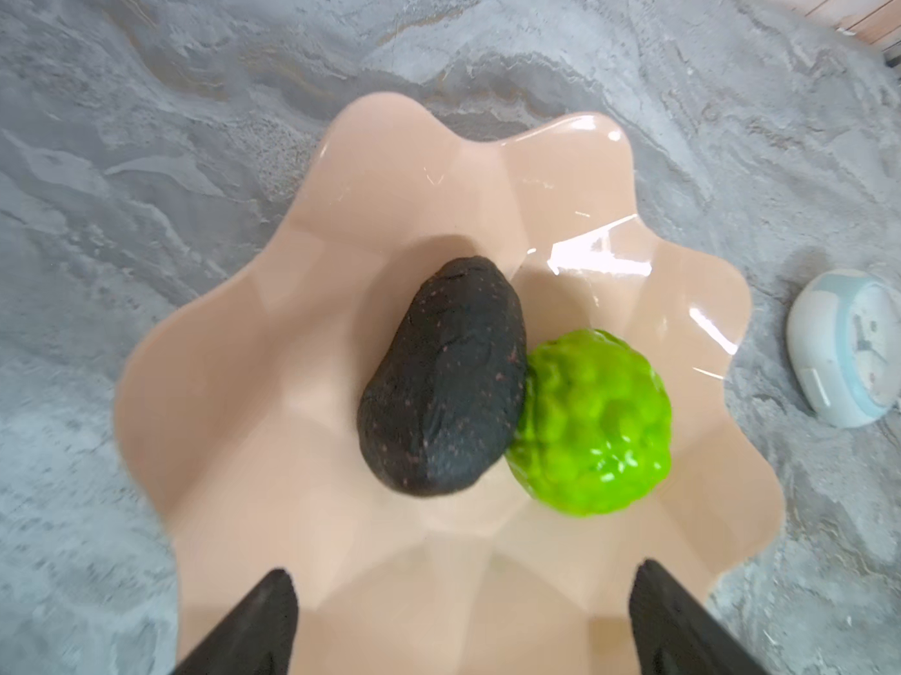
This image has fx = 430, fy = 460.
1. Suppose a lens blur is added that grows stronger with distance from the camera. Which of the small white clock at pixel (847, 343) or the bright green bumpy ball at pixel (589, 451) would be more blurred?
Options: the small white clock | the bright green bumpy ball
the small white clock
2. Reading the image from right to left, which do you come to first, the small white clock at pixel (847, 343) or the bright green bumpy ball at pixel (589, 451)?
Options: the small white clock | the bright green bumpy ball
the small white clock
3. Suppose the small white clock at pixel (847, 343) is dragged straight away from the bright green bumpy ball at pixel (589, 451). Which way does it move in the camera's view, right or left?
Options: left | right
right
